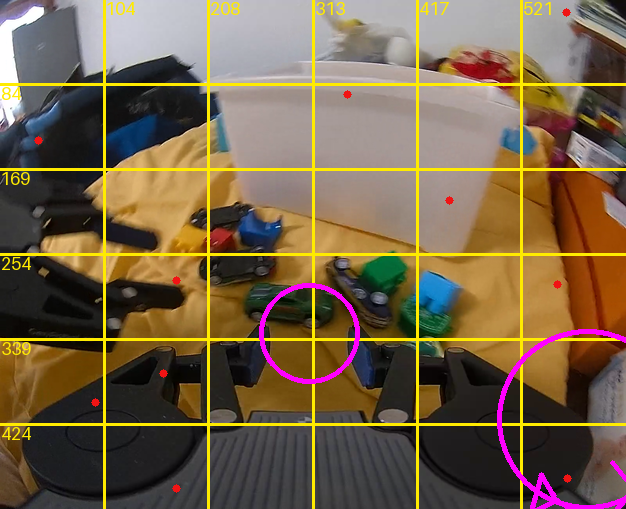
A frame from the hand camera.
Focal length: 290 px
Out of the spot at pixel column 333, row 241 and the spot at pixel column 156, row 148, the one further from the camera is the spot at pixel column 156, row 148.
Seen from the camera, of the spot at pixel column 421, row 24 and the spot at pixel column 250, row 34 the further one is the spot at pixel column 250, row 34.
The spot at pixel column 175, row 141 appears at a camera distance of 406 millimeters.
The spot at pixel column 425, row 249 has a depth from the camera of 239 millimeters.
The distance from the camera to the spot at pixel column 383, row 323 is 189 millimeters.
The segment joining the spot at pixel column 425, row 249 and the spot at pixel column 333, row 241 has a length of 82 millimeters.
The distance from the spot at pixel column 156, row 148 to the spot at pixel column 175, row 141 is 32 millimeters.
